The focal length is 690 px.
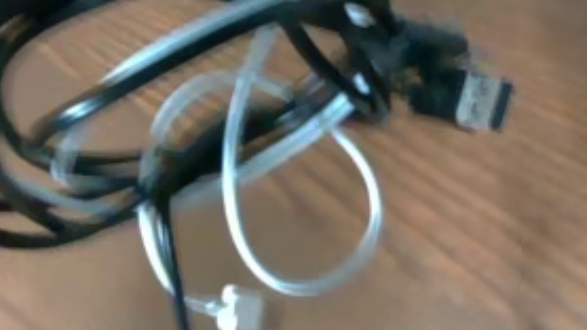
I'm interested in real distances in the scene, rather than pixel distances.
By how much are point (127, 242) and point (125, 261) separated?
14 millimetres

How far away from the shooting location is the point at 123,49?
60.6cm

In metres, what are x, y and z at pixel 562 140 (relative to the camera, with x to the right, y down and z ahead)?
(0.134, -0.012, 0.328)

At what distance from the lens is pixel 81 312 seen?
527mm

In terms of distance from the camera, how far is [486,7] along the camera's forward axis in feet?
1.258

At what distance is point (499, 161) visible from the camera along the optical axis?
0.347 meters

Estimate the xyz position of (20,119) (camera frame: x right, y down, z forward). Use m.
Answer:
(-0.252, -0.042, 0.678)

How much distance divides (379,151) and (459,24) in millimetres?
87

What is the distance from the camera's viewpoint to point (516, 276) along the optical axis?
32.1 centimetres

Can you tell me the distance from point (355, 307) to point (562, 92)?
15.9 centimetres

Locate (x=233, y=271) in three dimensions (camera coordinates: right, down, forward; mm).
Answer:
(-36, 68, 441)

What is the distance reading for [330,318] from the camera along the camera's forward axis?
383 mm

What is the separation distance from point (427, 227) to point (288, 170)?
0.112 meters

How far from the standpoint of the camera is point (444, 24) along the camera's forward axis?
398mm

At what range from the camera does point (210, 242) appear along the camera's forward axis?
0.464 meters

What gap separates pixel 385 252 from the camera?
373 millimetres
